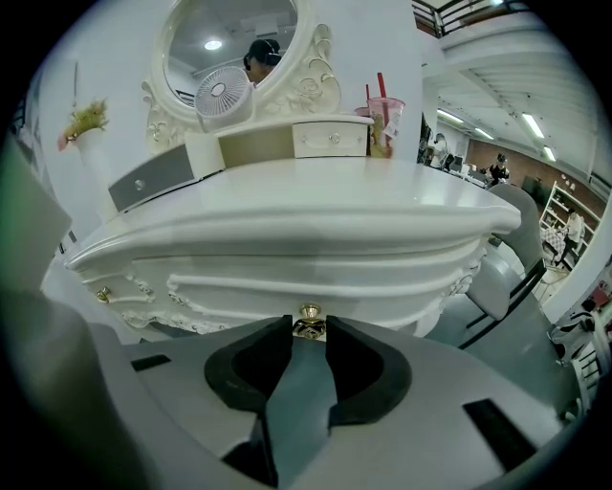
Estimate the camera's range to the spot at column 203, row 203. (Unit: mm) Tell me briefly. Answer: The spot at column 203, row 203 lies at roughly 103 millimeters from the camera.
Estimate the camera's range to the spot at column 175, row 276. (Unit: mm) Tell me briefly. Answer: The spot at column 175, row 276 lies at roughly 104 millimeters from the camera.
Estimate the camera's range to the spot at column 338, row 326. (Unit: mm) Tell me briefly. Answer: The spot at column 338, row 326 lies at roughly 85 millimeters from the camera.
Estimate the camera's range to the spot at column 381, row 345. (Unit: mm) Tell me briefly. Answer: The spot at column 381, row 345 lies at roughly 61 millimeters from the camera.
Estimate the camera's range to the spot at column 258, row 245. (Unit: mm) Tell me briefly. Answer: The spot at column 258, row 245 lies at roughly 88 millimeters from the camera.
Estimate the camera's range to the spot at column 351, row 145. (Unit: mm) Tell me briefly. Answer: The spot at column 351, row 145 lies at roughly 291 millimeters from the camera.
